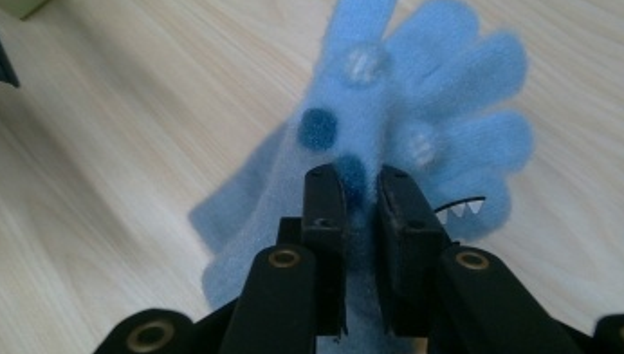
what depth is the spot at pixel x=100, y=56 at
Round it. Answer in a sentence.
The camera is separated from the spot at pixel x=100, y=56 by 23 cm.
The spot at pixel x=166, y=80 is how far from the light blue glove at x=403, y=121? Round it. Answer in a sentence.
The light blue glove at x=403, y=121 and the spot at pixel x=166, y=80 are 17 cm apart.
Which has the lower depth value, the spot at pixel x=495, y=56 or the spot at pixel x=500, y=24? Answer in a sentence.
Out of the spot at pixel x=495, y=56 and the spot at pixel x=500, y=24, closest to the camera is the spot at pixel x=495, y=56.
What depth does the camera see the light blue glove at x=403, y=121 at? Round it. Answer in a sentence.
In this image, the depth of the light blue glove at x=403, y=121 is roughly 9 cm.
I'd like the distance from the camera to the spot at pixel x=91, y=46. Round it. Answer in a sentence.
Along the camera's viewing axis, the spot at pixel x=91, y=46 is 24 cm out.
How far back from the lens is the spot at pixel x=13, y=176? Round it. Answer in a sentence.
The spot at pixel x=13, y=176 is at a depth of 22 cm.
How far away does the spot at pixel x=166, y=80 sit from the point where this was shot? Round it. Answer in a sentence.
Relative to the camera, the spot at pixel x=166, y=80 sits at a depth of 22 cm.
